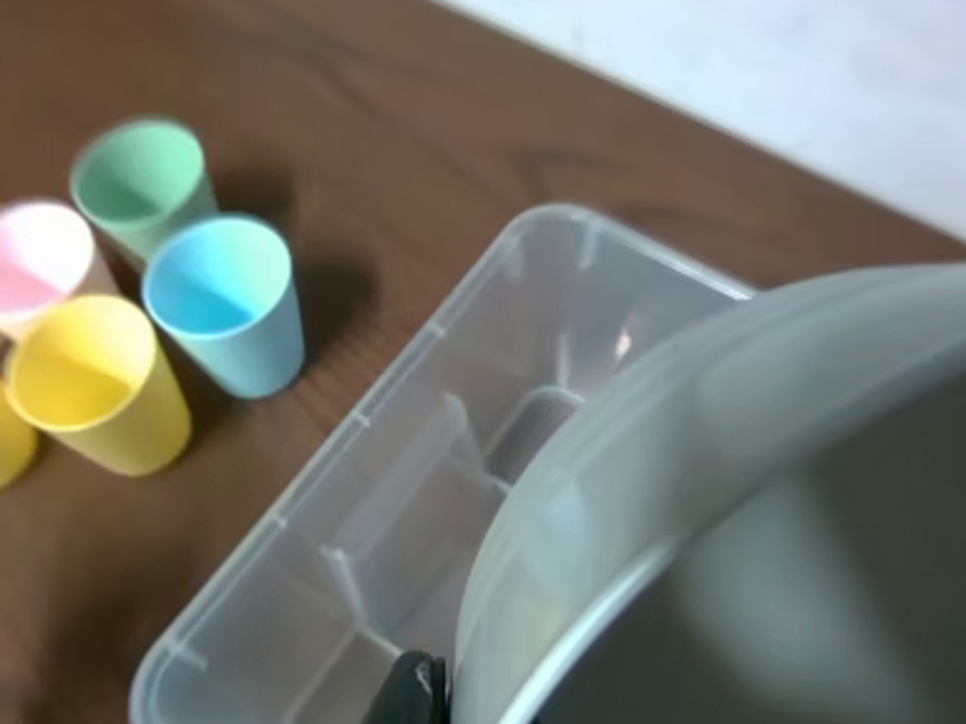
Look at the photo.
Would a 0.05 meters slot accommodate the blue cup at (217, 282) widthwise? No
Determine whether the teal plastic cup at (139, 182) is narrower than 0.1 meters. Yes
